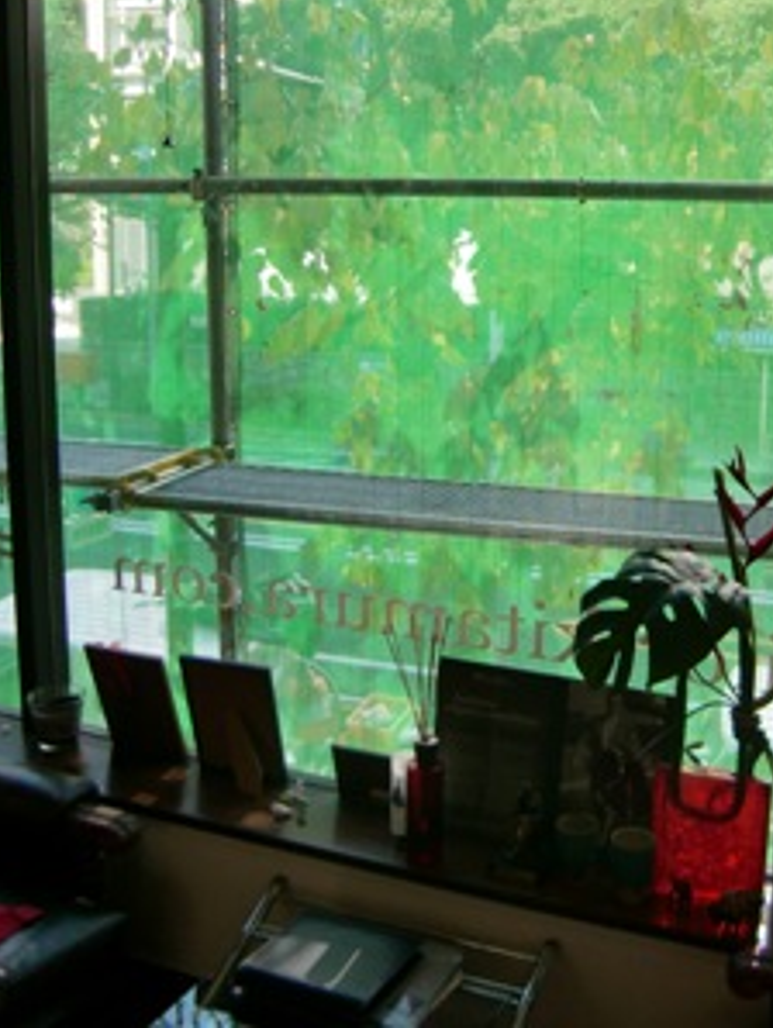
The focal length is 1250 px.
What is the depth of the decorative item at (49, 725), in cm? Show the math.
Endpoints: (52, 688), (52, 755)
Physical span ≈ 12.7 cm
Apparent span = 755 − 688 = 67 px
Depth = focal length × physical span / apparent span = 1250 × 12.7 / 67 = 236.9 cm
